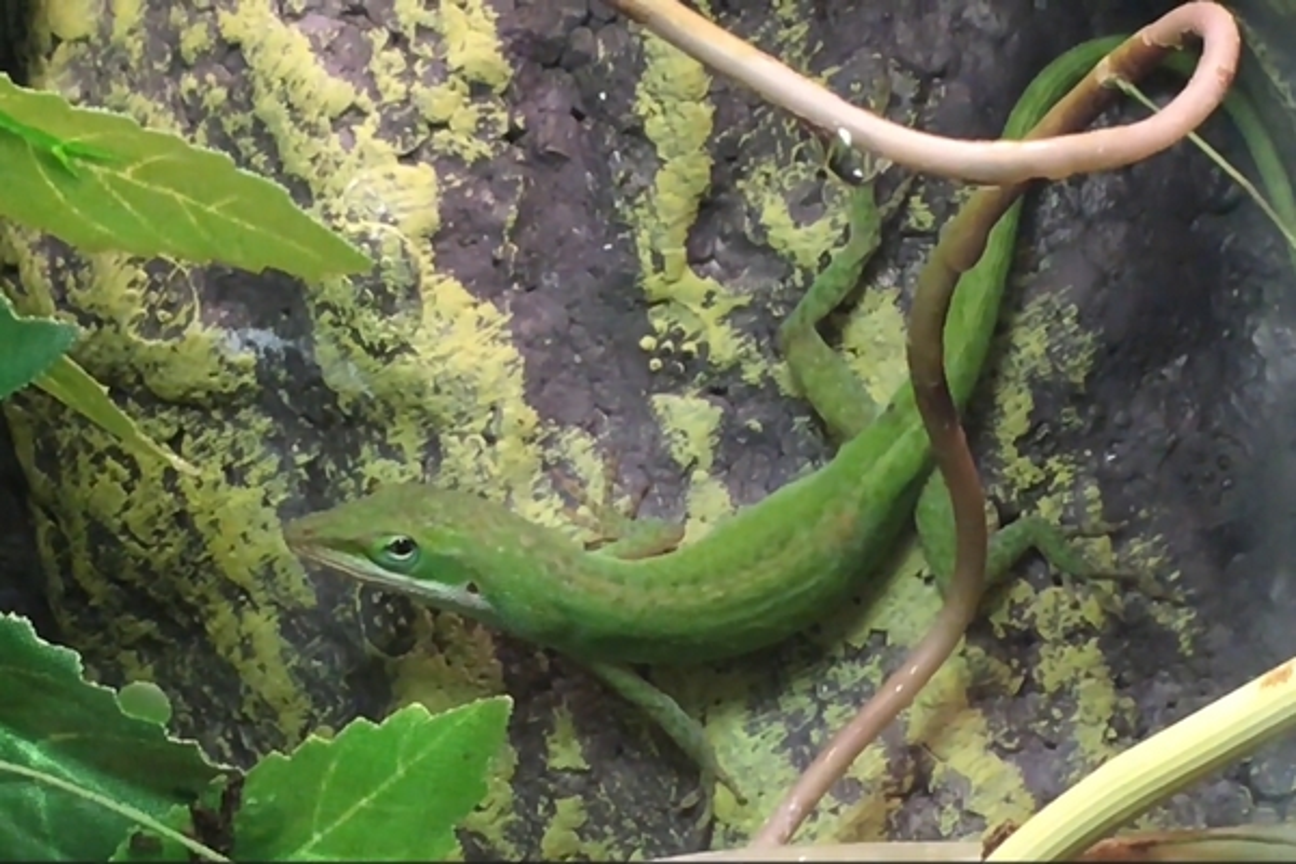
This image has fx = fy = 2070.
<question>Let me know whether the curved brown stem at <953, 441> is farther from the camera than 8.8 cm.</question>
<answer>yes</answer>
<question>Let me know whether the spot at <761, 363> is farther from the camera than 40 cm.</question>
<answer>no</answer>
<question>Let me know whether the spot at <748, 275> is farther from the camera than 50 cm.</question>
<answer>no</answer>
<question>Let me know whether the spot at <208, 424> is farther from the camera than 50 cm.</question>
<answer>no</answer>
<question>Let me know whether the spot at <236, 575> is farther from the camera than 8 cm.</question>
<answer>yes</answer>
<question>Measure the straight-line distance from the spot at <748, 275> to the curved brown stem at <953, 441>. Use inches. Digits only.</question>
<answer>1.2</answer>
